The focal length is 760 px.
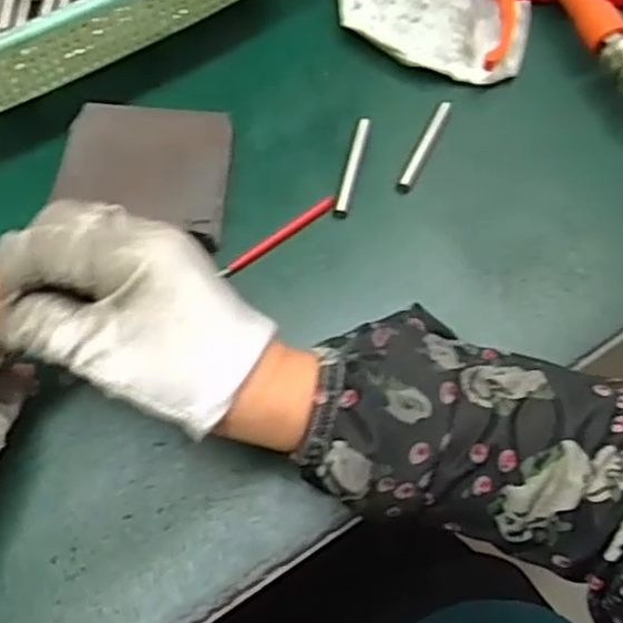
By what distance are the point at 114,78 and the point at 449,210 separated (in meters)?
0.202

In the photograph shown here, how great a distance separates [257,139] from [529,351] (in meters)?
0.183

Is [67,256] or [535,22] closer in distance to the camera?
[67,256]

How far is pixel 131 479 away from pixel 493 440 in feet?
0.548

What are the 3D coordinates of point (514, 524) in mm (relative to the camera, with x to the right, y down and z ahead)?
(79, 82, 296)

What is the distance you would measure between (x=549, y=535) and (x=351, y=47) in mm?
284

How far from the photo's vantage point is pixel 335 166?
402 millimetres

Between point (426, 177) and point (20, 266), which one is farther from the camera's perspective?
point (426, 177)

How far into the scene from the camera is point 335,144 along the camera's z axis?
0.406 metres

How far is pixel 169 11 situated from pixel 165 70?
3.6cm

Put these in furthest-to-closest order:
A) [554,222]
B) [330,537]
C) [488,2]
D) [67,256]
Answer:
[488,2], [554,222], [330,537], [67,256]

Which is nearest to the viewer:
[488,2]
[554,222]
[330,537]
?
[330,537]

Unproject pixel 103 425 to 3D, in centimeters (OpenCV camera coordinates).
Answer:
(-9.6, 5.2, 36.1)

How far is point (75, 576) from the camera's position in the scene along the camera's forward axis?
345 millimetres

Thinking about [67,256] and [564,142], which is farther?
[564,142]

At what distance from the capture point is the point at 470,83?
415 millimetres

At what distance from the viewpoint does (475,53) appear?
0.419 meters

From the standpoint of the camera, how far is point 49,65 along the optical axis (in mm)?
389

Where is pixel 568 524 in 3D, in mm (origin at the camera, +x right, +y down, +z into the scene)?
(97, 81, 289)

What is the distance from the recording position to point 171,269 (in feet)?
0.915

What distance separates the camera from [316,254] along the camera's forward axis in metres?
0.389

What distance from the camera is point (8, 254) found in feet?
0.916

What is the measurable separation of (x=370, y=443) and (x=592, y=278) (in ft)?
0.549
